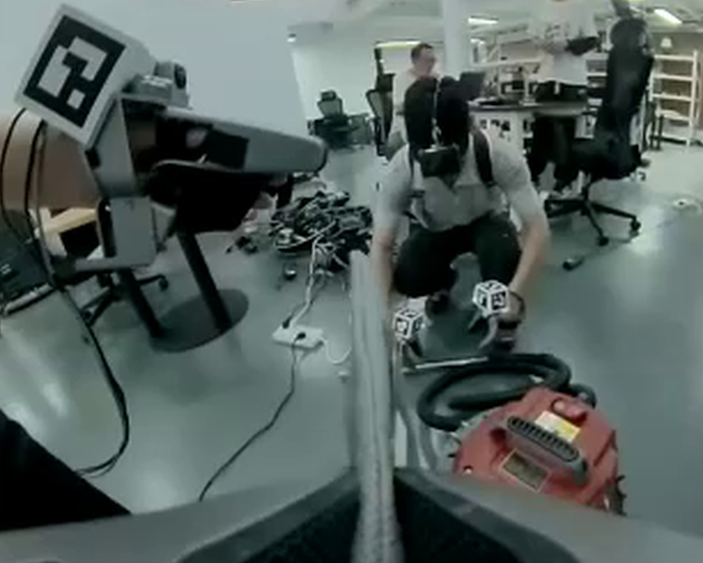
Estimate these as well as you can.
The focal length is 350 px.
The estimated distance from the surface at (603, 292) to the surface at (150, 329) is 2.3 m.
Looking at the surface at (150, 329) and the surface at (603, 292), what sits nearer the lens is the surface at (603, 292).
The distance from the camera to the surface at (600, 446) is 0.4 m.
